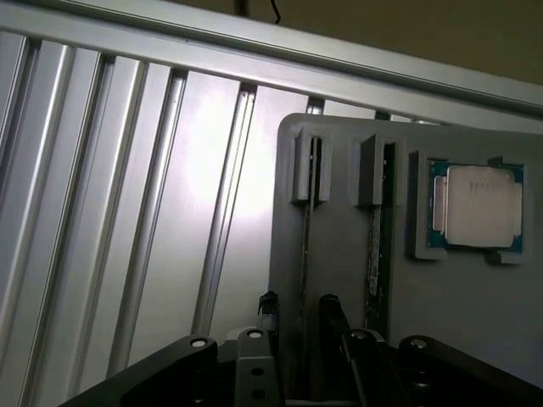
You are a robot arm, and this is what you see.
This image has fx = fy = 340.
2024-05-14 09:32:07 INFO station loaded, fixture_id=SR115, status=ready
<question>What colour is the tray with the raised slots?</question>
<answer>Dark grey</answer>
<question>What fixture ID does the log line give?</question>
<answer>SR115</answer>
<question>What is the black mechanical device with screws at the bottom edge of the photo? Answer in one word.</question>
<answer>Gripper</answer>
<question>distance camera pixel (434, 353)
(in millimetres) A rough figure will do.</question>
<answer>About 94mm.</answer>
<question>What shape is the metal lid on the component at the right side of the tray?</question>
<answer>It is roughly square with rounded corners.</answer>
